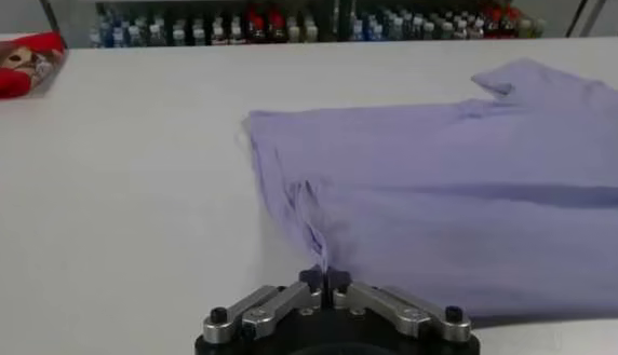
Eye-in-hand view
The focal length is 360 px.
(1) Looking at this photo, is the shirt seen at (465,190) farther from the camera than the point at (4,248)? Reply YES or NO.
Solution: YES.
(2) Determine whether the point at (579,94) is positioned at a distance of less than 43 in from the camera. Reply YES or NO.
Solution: YES.
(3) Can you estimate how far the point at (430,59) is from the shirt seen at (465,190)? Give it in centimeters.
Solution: 33.5 cm.
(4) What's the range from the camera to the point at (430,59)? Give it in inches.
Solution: 23.5 in.
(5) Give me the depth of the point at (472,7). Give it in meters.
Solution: 1.615 m.
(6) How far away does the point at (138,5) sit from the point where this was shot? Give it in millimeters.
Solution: 1453 mm.
